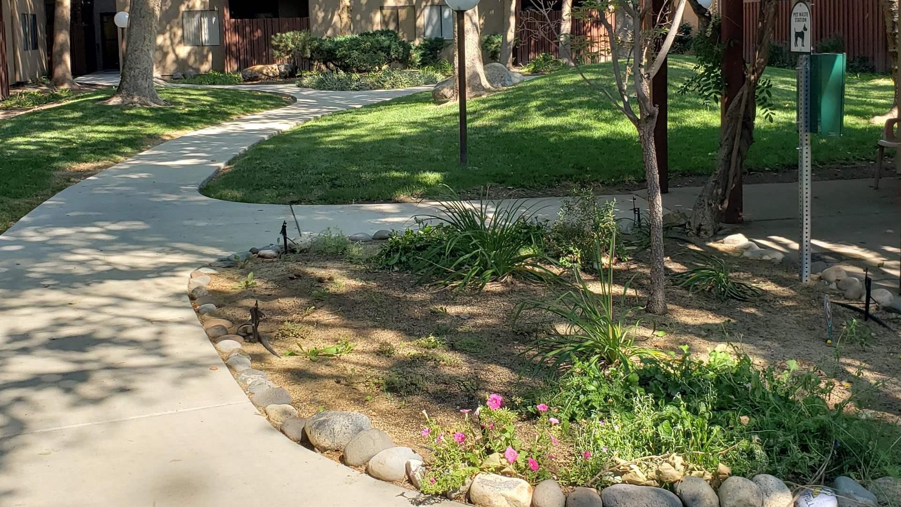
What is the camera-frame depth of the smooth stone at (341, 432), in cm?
448.4
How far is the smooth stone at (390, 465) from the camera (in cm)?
417.6
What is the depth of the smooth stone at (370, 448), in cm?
431.2
